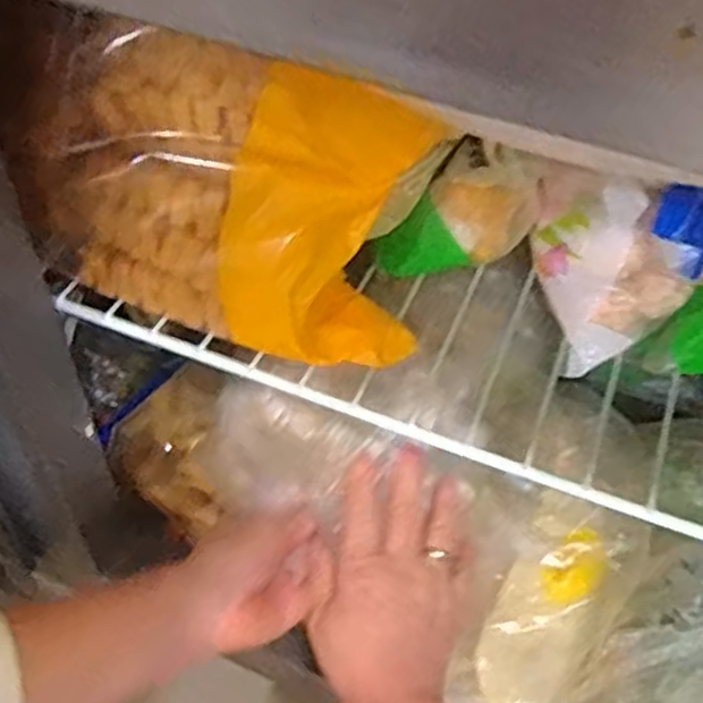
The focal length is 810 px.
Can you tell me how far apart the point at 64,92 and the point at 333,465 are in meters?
0.250

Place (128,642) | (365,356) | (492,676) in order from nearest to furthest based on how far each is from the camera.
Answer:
1. (128,642)
2. (365,356)
3. (492,676)

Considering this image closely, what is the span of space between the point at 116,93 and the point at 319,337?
0.163 meters

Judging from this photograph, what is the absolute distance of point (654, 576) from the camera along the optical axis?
1.599 ft

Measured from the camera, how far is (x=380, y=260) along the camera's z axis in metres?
0.499

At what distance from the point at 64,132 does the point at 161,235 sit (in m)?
0.071

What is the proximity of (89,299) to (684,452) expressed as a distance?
0.375 meters

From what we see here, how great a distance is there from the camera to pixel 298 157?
1.327 feet

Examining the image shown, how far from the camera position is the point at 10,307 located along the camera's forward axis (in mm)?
434

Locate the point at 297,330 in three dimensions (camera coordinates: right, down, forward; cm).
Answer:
(-2.9, -1.0, 42.5)

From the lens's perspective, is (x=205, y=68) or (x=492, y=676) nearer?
(x=205, y=68)

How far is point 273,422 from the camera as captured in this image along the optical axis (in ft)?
1.553

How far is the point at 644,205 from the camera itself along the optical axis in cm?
44.2

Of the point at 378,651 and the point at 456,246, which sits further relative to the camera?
the point at 456,246

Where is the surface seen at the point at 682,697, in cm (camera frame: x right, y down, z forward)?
(18.2, 19.2, 45.1)

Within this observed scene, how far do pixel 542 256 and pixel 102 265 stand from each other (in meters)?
0.250

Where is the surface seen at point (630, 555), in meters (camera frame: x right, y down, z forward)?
(0.167, 0.123, 0.495)

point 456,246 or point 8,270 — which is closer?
point 8,270

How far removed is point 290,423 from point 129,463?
19.6cm

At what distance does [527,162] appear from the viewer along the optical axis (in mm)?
453

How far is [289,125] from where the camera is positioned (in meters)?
0.401

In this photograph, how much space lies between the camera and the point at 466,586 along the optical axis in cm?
47.5

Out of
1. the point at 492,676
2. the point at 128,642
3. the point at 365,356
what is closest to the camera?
the point at 128,642
